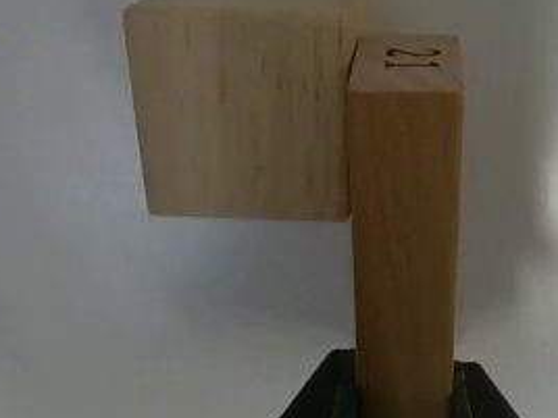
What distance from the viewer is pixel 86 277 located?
164mm

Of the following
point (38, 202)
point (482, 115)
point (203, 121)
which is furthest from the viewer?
point (38, 202)

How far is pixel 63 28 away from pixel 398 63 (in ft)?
0.212

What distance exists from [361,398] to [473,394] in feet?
0.055

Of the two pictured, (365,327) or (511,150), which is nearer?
(365,327)

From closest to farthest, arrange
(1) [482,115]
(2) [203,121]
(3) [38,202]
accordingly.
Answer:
(2) [203,121] < (1) [482,115] < (3) [38,202]

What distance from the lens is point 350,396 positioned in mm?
120

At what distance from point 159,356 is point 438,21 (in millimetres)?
86

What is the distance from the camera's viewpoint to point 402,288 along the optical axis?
0.109 metres

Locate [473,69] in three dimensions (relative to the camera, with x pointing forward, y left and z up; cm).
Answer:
(13.5, -3.3, 2.3)

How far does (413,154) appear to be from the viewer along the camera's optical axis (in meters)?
0.099

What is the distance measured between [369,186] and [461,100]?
0.016 meters

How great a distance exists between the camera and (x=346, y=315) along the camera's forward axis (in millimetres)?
157

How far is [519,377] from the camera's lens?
0.156m

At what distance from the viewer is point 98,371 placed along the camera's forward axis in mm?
172

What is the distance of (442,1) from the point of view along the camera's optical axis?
13.2 centimetres

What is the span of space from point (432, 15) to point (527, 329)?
62 millimetres

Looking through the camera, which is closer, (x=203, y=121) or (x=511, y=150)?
(x=203, y=121)

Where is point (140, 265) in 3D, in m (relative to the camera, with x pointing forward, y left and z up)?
(0.161, 0.025, -0.011)

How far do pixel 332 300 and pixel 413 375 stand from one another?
0.043 m

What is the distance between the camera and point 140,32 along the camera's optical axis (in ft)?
0.362

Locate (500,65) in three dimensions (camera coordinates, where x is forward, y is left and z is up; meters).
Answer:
(0.134, -0.037, 0.024)
